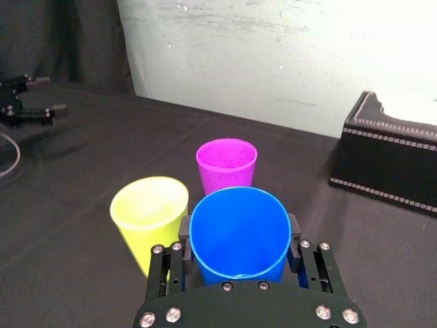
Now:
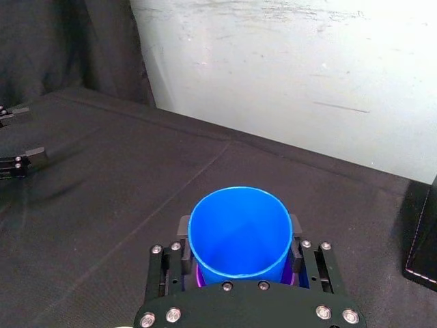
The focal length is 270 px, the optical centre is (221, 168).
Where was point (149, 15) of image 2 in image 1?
[133, 24]
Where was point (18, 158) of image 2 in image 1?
[47, 110]
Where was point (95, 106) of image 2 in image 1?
[87, 95]
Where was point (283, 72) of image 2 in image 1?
[249, 74]
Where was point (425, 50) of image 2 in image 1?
[352, 56]
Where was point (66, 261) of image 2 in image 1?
[84, 189]
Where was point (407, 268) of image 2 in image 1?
[330, 179]
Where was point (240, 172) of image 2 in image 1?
[217, 136]
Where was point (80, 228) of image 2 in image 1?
[91, 171]
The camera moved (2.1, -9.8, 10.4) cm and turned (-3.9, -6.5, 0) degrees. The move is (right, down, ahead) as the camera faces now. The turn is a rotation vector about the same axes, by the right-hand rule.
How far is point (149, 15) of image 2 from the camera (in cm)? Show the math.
In image 1: (133, 24)
Lens distortion: small
Corrected for the turn = (133, 24) rotated by (3.9, 6.5, 0) degrees = (163, 4)
Shift in x = 163 − 149 = 14 px
Pixels from centre = 163 − 221 = -58 px
Depth = (focal length × move right − pixels from centre × move ahead) ÷ shift = (270 × 2.1 − (-58) × 10.4) ÷ 14 = (567 − (-603.2)) ÷ 14 = 1170.2 ÷ 14 = 83.6 cm
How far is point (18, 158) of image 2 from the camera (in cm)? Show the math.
In image 1: (47, 110)
Lens distortion: small
Corrected for the turn = (47, 110) rotated by (3.9, 6.5, 0) degrees = (85, 95)
Shift in x = 85 − 18 = 67 px
Pixels from centre = 85 − 221 = -136 px
Depth = (focal length × move right − pixels from centre × move ahead) ÷ shift = (270 × 2.1 − (-136) × 10.4) ÷ 67 = (567 − (-1414.4)) ÷ 67 = 1981.4 ÷ 67 = 29.6 cm
